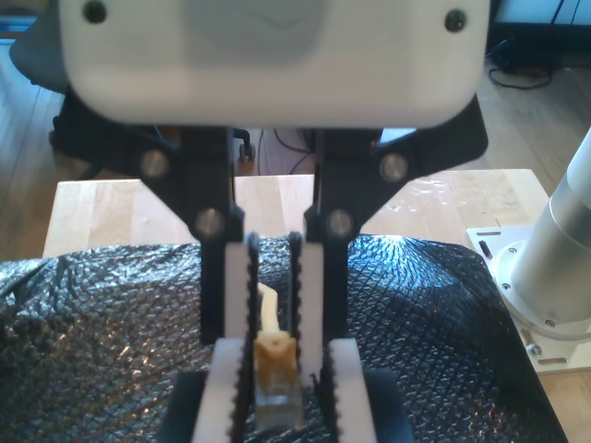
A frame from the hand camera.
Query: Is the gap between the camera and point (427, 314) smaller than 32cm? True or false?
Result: false
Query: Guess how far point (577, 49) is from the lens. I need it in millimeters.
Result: 2648mm
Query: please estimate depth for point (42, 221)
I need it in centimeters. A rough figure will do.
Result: 164cm
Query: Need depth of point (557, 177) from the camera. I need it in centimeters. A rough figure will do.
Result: 207cm
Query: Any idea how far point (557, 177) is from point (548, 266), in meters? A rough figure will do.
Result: 1.69m
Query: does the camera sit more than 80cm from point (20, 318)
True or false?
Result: false
